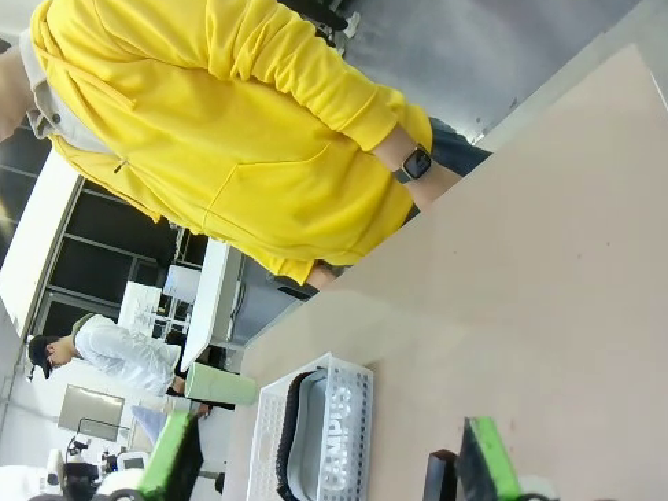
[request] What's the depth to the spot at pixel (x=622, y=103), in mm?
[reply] It's roughly 392mm from the lens.
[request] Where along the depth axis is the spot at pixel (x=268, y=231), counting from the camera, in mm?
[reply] Estimated at 796mm.
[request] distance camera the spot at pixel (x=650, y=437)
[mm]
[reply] About 284mm.
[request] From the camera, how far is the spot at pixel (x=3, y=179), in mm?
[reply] Maybe 4332mm.
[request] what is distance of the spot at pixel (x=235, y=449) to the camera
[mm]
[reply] I'd say 1161mm.
